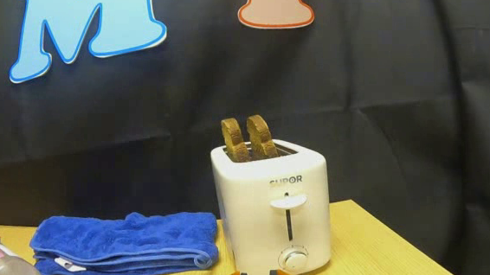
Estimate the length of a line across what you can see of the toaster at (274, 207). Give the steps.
Actual size ≈ 12.1 cm
Edges: (221, 217), (328, 199)
Size in pixels = √((328 - 221)² + (217 - 199)²) = 109 px
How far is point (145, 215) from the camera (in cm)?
50.3
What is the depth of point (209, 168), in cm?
50.7
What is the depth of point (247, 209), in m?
0.28
